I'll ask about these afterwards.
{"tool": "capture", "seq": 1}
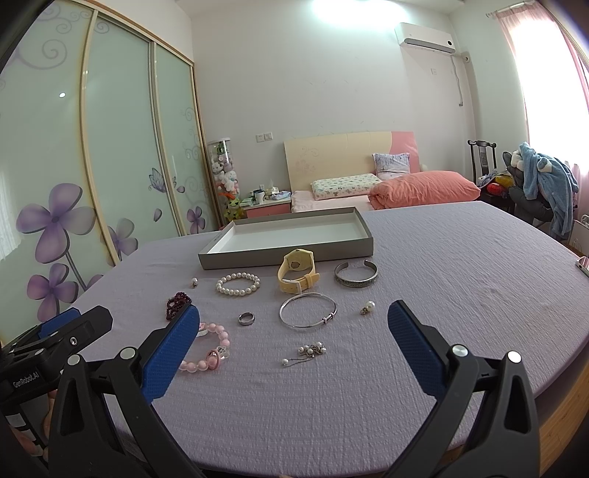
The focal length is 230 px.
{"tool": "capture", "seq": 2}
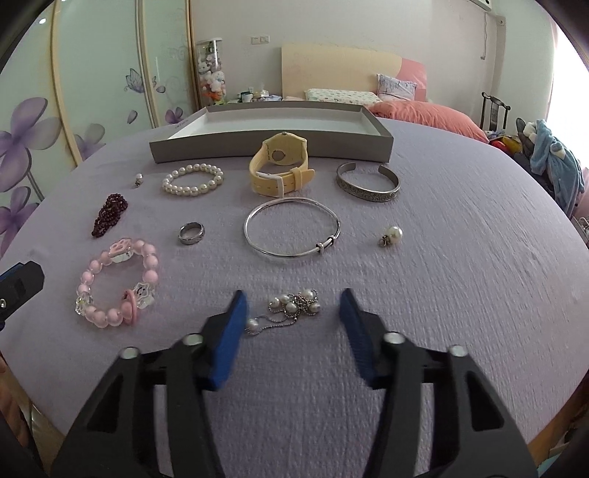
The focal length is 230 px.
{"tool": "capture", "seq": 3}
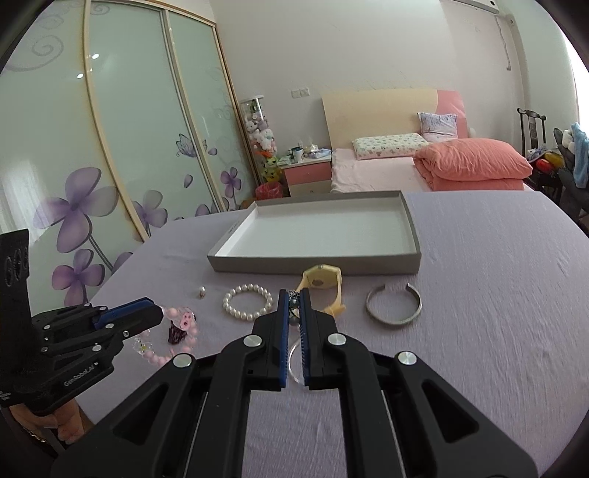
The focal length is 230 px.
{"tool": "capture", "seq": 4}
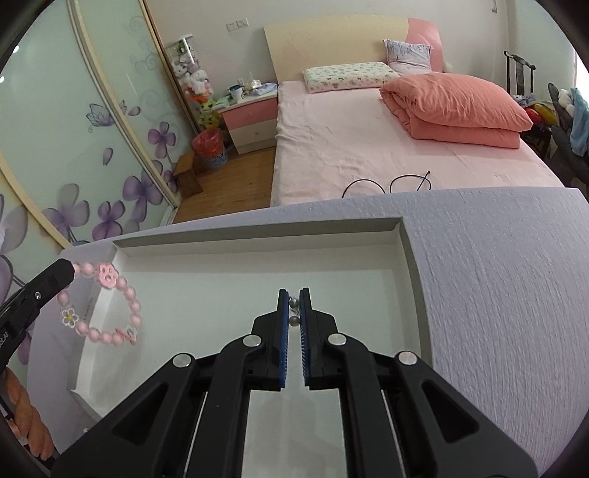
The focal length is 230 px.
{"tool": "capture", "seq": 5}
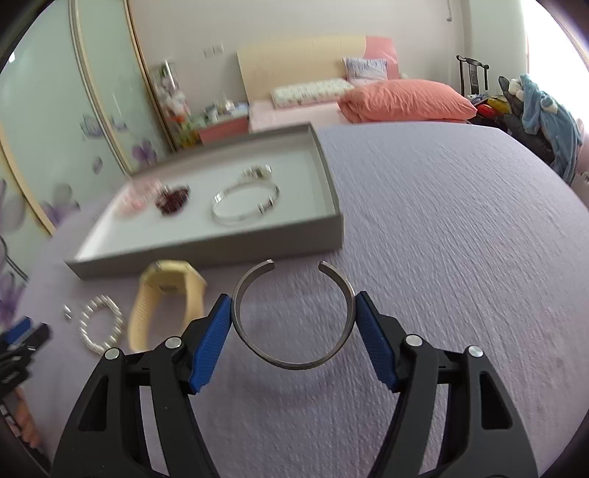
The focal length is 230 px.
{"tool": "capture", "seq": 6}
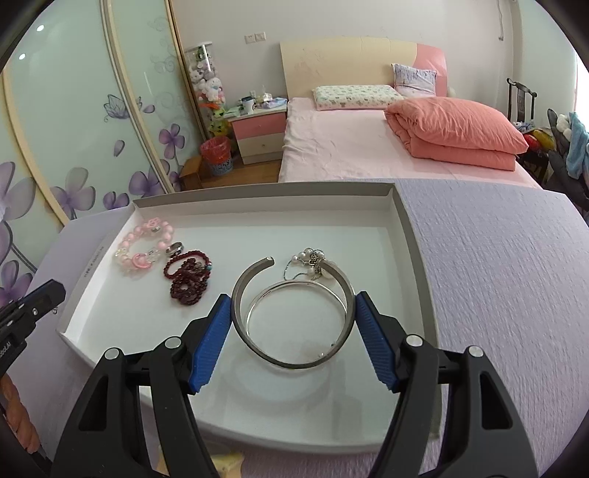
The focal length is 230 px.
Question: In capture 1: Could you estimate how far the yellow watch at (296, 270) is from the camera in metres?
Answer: About 0.37 metres.

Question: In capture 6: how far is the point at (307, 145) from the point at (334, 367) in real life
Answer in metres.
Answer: About 1.05 metres apart.

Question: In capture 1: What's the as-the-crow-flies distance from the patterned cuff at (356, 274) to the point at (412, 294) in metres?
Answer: Estimated: 0.10 metres.

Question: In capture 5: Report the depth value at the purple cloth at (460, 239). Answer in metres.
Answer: 0.15 metres or so.

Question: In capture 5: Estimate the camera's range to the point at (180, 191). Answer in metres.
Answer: 0.26 metres.

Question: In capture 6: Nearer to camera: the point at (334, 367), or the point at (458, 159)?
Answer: The point at (334, 367) is closer.

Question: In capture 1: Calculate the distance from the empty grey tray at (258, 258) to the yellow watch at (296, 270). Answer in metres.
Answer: Around 0.07 metres.

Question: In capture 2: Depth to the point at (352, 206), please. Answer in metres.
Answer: The depth is 0.19 metres.

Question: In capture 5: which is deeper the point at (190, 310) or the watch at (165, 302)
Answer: It's the watch at (165, 302).

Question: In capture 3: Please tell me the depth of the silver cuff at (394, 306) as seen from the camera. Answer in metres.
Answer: Approximately 0.24 metres.

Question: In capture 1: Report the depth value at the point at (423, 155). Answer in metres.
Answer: That's 2.27 metres.

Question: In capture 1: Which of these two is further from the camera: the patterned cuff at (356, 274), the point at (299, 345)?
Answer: The patterned cuff at (356, 274), by depth.

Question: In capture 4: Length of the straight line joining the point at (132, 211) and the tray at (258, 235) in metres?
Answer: It comes to 1.34 metres.

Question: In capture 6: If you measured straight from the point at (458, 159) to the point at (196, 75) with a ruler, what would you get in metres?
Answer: Roughly 1.93 metres in a straight line.

